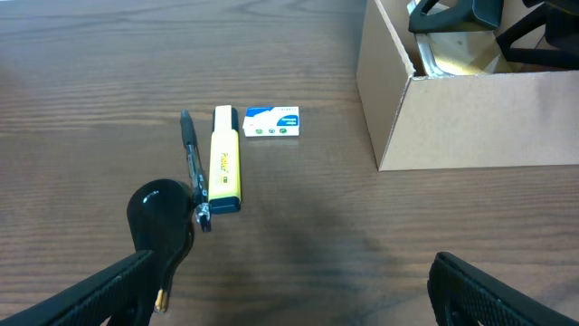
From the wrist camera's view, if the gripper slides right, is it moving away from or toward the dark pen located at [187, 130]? away from
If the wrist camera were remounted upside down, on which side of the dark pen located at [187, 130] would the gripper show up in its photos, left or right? left
